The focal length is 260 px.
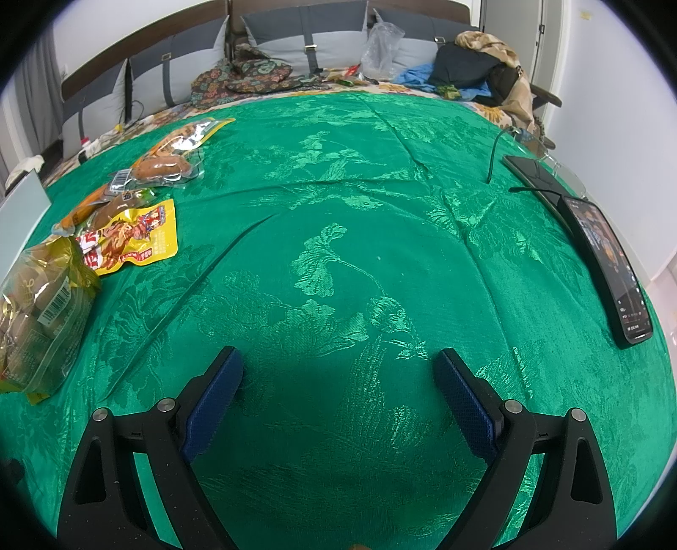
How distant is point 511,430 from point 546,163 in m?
0.391

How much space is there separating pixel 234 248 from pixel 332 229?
6.4 centimetres

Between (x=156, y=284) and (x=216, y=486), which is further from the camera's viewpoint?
(x=156, y=284)

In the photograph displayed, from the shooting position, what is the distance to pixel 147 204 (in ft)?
0.598

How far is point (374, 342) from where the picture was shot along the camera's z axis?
11.9 centimetres

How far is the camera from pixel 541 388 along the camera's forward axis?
97mm

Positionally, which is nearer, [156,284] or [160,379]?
[160,379]

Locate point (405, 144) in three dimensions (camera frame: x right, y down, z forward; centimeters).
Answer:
(7.6, -14.9, 25.0)

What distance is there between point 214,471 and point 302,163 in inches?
9.27

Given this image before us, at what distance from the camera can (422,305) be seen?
0.130 metres

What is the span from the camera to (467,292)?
134 millimetres

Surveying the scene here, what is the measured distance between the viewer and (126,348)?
113 mm

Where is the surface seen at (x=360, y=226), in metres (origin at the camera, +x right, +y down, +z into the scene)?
(0.016, -0.035, 0.166)

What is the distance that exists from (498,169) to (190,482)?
0.332m

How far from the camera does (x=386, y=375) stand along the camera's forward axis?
4.29 inches

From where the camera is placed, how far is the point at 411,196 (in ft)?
0.617

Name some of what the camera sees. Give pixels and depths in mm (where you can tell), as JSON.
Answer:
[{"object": "sealed bun", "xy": [163, 167], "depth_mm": 202}, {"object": "plastic bag", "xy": [381, 46]}, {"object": "yellow packet", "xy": [126, 236], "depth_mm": 146}]

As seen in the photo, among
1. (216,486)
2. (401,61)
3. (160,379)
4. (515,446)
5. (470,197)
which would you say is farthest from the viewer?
(401,61)
